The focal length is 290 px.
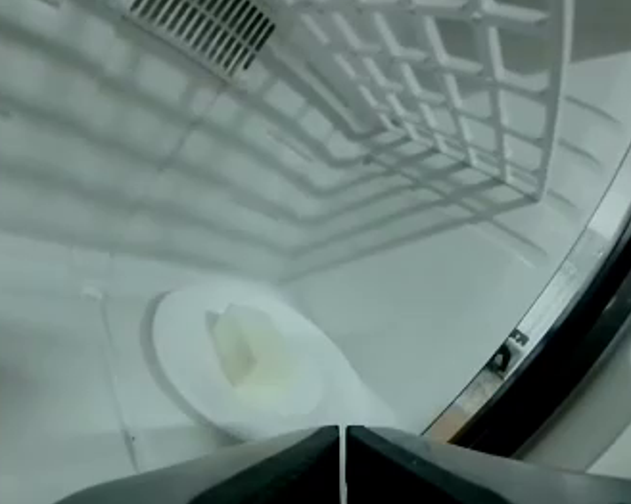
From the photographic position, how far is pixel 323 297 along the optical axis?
26.7 cm

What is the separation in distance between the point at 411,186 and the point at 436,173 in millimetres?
24

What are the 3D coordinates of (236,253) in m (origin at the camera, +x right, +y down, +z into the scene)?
(-0.072, 0.001, 0.265)

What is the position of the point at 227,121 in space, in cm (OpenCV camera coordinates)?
(-6.3, -9.4, 20.1)

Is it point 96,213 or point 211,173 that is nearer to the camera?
point 96,213

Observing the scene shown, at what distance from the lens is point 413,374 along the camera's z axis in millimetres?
201

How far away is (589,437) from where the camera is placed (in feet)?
0.402

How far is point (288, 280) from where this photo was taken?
0.298 m

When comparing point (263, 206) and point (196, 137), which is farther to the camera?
point (263, 206)

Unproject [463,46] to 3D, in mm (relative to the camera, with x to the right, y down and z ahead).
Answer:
(133, -198, 229)

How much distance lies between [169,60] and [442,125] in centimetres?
18.6

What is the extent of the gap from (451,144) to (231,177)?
0.578 feet

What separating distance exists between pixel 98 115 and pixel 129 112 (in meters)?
0.018

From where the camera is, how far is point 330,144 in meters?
0.267

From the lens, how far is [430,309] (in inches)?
8.07

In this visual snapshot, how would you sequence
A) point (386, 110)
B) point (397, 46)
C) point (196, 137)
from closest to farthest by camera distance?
point (397, 46)
point (196, 137)
point (386, 110)

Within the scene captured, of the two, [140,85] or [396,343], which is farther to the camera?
[396,343]

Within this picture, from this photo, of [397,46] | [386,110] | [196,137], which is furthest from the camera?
[386,110]

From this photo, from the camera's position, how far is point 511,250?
0.181 m

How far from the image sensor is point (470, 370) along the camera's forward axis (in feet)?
0.588

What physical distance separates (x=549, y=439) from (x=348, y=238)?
233mm

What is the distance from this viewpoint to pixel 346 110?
0.255 m

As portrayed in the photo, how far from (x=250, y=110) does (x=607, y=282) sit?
0.278 metres
